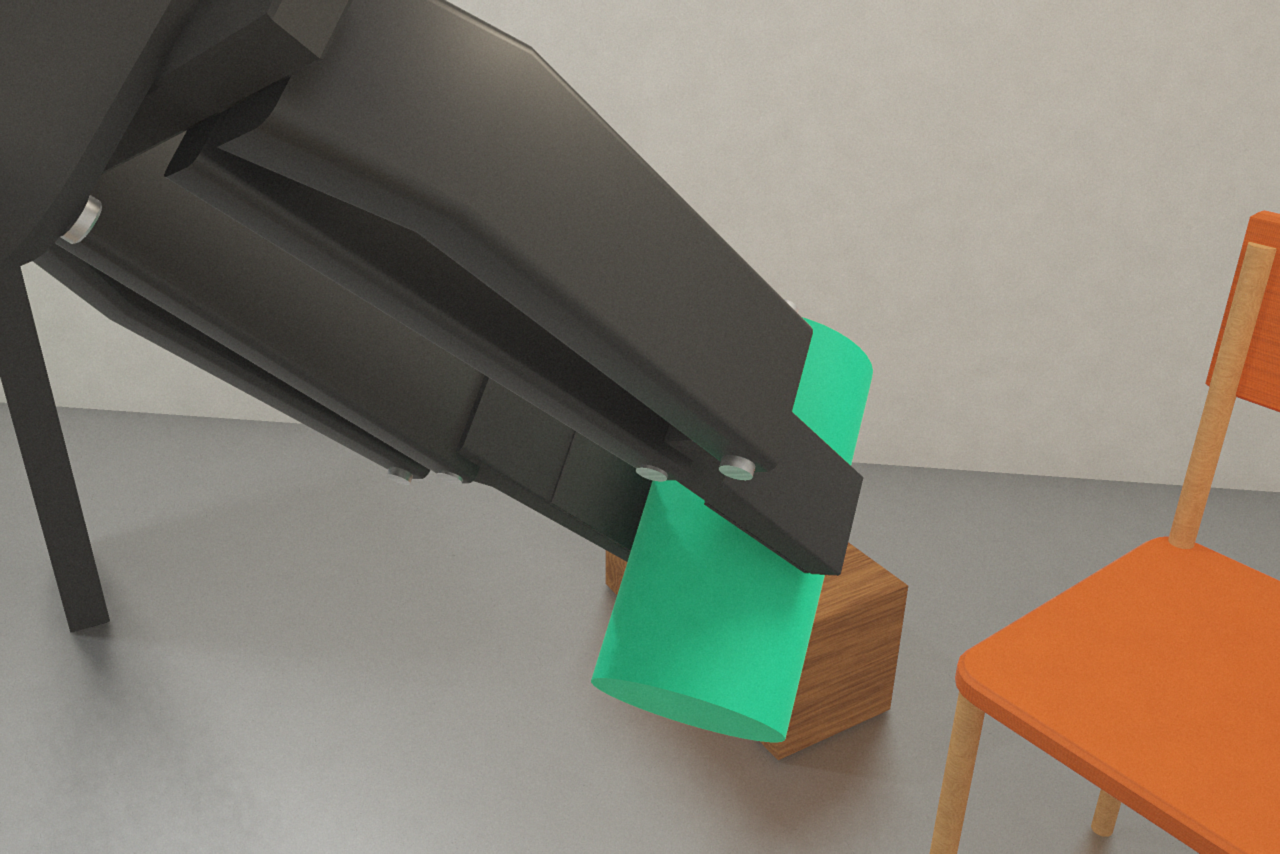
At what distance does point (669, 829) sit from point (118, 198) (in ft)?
4.84

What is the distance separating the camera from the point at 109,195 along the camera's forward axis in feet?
0.46

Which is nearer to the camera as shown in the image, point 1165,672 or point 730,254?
point 730,254

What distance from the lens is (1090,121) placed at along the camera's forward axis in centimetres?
204.2

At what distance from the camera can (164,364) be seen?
2.53 m

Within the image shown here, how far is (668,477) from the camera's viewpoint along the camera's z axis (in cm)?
15.5

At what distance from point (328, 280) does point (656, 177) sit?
61 mm

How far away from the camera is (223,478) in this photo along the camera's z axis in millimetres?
2323

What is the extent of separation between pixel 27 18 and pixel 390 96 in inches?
1.28

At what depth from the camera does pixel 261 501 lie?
224.3 cm

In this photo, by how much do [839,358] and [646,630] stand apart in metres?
0.06

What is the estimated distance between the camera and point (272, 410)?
254.5 cm

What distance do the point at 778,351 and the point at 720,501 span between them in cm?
3.1

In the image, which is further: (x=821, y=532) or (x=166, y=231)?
(x=821, y=532)

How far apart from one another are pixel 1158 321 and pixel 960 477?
49.5 centimetres

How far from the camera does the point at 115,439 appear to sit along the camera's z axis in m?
2.47

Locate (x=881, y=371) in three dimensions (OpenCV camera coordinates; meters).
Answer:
(0.502, -0.115, 2.315)

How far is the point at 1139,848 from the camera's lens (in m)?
1.48

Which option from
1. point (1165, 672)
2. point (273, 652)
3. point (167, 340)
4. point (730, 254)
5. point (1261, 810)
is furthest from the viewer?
point (273, 652)

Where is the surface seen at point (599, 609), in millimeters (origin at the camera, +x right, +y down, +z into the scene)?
(-70, 317, 1934)

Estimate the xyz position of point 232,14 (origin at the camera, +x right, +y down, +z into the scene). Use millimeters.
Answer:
(-38, -38, 103)

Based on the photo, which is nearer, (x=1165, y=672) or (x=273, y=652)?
(x=1165, y=672)

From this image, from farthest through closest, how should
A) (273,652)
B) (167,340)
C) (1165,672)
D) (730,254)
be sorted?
(273,652)
(1165,672)
(167,340)
(730,254)
